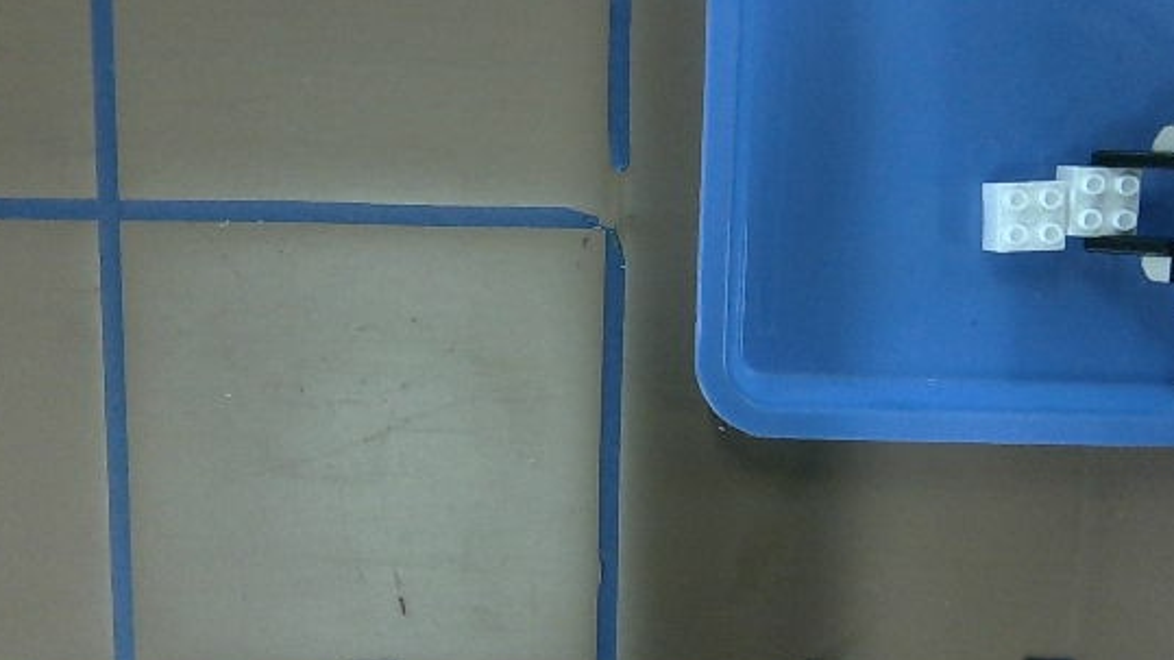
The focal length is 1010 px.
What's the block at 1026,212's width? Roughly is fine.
4 cm
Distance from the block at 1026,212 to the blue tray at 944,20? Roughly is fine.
10 cm
